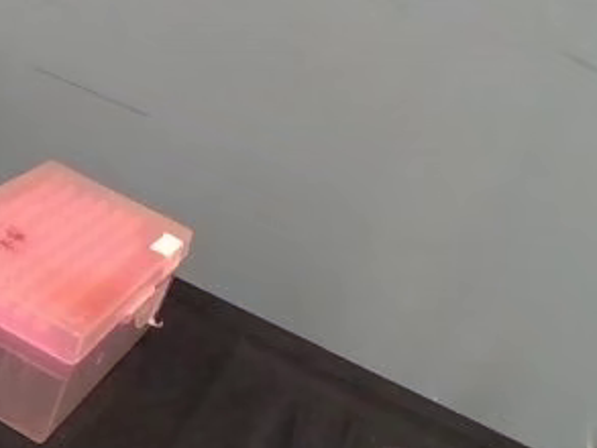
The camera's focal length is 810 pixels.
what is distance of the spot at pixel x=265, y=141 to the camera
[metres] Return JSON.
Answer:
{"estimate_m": 0.682}
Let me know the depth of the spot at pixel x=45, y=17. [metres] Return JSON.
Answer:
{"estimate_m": 0.677}
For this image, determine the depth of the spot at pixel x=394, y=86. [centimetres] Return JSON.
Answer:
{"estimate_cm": 64.7}
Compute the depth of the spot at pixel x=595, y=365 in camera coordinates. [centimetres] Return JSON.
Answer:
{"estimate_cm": 70.0}
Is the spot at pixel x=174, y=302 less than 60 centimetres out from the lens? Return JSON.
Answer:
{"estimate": true}
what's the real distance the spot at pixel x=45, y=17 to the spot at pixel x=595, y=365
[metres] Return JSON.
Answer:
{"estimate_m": 0.548}
